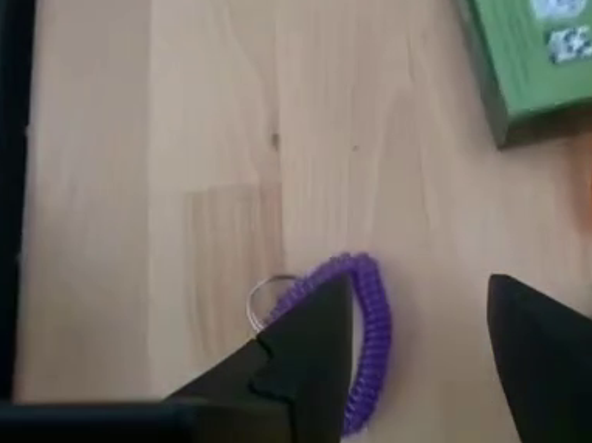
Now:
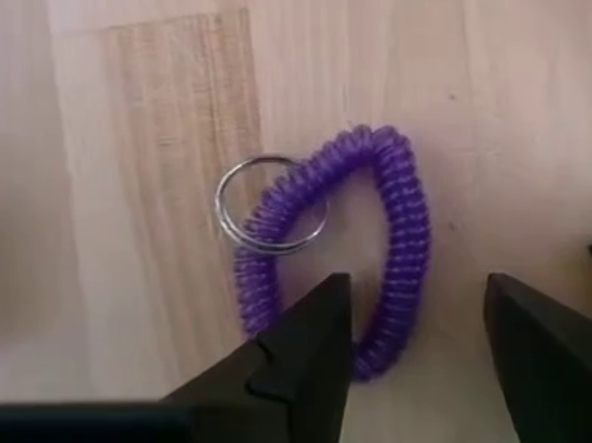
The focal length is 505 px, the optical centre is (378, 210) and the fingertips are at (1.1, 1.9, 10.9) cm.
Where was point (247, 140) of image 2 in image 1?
[274, 265]
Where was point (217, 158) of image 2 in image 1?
[253, 277]
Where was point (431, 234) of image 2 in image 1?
[392, 328]
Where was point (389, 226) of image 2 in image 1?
[364, 322]
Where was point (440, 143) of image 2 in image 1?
[407, 270]
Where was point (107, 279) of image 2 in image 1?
[170, 362]
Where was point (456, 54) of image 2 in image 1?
[419, 215]
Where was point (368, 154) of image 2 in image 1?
[349, 271]
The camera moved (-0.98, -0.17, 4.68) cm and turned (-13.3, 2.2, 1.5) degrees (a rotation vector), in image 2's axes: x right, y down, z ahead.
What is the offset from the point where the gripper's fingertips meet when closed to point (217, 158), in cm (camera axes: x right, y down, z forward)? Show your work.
In image 1: (253, 277)
Lens distortion: small
With the camera's turn undone = (253, 277) rotated by (13.3, -2.2, -1.5) degrees = (233, 163)
Parallax in x = 233 - 217 = 16 px
Pixels from centre = 233 - 378 = -145 px
Depth = (focal length * move right - pixels from centre * move ahead) / parallax = (505 * (-0.98) - (-145) * 4.68) / 16 = (-494.9 - (-678.6)) / 16 = 183.7 / 16 = 11.5 cm
Right of the camera = (x - centre x) * depth / focal length = (217 - 378) * 11.5 / 505 = -3.7 cm
Down from the camera = (y - centre y) * depth / focal length = (158 - 210) * 11.5 / 505 = -1.2 cm
From the fingertips = (right, down, depth) - fingertips = (-3.7, -1.2, 11.5) - (1.1, 1.9, 10.9) = (-4.8, -3.1, 0.6) cm
Between the fingers? no
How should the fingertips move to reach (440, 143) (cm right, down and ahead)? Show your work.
In image 1: (407, 270)
Lens distortion: small
With the camera's turn undone = (407, 270) rotated by (13.3, -2.2, -1.5) degrees = (388, 152)
Parallax in x = 388 - 440 = -52 px
Pixels from centre = 388 - 378 = 10 px
Depth = (focal length * move right - pixels from centre * move ahead) / parallax = (505 * (-0.98) - 10 * 4.68) / (-52) = (-494.9 - 46.8) / (-52) = -541.7 / (-52) = 10.4 cm
Right of the camera = (x - centre x) * depth / focal length = (440 - 378) * 10.4 / 505 = 1.3 cm
Down from the camera = (y - centre y) * depth / focal length = (143 - 210) * 10.4 / 505 = -1.4 cm
From the fingertips = (right, down, depth) - fingertips = (1.3, -1.4, 10.4) - (1.1, 1.9, 10.9) = (0.2, -3.3, -0.5) cm
Between the fingers? no
